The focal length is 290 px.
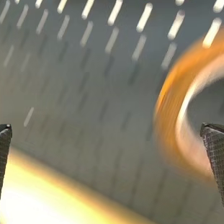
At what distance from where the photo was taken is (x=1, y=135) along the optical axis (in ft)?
0.30

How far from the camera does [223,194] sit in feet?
0.32

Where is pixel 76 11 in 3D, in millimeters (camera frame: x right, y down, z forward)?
(-28, -81, 227)

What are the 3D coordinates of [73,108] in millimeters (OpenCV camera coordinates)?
(-38, -3, 280)

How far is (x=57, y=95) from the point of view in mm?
281

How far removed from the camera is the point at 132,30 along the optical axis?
0.702ft

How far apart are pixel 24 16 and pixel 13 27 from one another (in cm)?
2.1

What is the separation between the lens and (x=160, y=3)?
197 mm

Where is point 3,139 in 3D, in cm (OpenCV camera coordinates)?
(-3.7, 0.9, 9.4)

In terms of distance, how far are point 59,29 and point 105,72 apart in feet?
0.18

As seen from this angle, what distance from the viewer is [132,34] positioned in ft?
0.71

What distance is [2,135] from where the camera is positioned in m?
0.09

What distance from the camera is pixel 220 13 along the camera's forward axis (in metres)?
0.18

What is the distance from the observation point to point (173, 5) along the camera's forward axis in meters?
0.19
